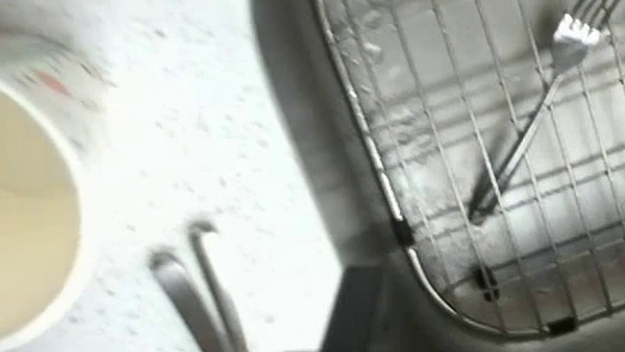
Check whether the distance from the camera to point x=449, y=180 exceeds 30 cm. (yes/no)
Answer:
yes
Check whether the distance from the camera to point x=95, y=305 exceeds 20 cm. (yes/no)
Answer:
yes
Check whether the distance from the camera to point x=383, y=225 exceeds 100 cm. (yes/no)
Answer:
no
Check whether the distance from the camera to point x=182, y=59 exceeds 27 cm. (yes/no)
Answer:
yes
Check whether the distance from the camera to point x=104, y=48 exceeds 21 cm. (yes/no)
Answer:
yes
